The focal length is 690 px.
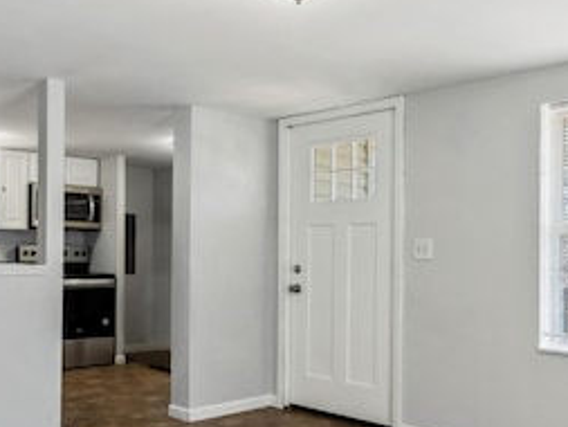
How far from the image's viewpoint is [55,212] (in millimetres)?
3993

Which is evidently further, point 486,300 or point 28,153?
point 28,153

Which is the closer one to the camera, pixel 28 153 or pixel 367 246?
pixel 367 246

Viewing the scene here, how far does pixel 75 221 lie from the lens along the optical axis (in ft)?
23.0

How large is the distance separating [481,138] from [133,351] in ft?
16.3

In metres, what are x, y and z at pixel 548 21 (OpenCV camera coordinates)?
(1.12, -0.80, 3.04)

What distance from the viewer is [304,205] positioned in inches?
197

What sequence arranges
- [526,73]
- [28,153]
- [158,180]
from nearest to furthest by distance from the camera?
[526,73] < [28,153] < [158,180]

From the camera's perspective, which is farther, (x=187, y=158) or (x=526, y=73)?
(x=187, y=158)

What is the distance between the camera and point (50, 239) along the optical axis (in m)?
3.98

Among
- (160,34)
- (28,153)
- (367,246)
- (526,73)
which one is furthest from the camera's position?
(28,153)

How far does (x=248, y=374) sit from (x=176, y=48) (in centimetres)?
250

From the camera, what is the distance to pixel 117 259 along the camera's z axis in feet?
23.5

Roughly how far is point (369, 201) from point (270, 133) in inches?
40.7

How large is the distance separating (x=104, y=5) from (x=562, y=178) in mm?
2473

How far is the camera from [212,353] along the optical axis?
15.5 ft

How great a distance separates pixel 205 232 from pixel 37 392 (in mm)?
1516

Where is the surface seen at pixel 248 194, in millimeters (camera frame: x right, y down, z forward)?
(-269, -129, 5055)

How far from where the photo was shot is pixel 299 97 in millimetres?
4507

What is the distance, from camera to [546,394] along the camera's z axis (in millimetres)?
3653

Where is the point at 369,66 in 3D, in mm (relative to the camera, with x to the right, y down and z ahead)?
(446, -773, 3764)

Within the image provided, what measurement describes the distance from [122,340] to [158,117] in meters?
2.97

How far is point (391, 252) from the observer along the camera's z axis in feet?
14.6
